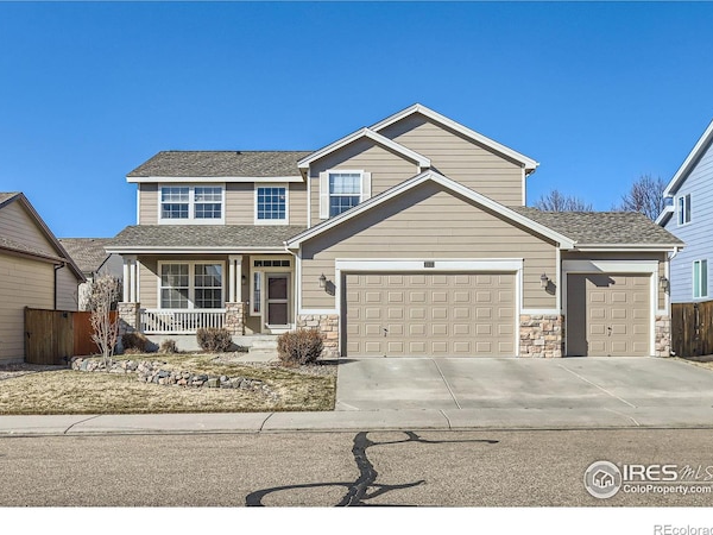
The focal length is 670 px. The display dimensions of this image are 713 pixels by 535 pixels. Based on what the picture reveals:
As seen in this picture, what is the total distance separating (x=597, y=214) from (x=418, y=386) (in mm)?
10973

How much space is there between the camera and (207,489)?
6972mm

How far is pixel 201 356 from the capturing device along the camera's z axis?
65.1 feet

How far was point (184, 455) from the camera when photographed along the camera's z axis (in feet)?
28.5

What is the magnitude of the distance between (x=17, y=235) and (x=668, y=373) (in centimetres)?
2107

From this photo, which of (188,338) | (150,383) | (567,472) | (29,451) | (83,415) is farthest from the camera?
(188,338)

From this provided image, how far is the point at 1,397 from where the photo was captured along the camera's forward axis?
13697 mm

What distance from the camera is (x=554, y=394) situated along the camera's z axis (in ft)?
46.8

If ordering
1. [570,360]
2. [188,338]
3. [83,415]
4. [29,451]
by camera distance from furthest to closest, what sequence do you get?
[188,338], [570,360], [83,415], [29,451]

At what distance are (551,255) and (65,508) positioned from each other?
15056 mm

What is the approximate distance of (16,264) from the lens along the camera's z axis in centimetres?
2140

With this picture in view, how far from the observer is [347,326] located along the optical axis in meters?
18.7

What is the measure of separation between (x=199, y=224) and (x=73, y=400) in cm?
1251

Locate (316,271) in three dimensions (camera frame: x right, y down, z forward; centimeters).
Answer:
(-111, 11, 1871)

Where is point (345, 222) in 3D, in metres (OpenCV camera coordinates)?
(-0.32, -1.24, 18.79)

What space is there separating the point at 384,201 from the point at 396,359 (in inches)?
172

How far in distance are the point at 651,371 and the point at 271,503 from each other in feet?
42.9

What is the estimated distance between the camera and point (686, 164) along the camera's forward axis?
27833 millimetres

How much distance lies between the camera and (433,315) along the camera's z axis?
18.6 meters

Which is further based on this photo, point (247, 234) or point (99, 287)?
point (99, 287)

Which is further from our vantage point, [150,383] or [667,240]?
[667,240]

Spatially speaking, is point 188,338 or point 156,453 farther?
point 188,338

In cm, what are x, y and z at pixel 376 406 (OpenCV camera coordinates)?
(37, 264, 1286)
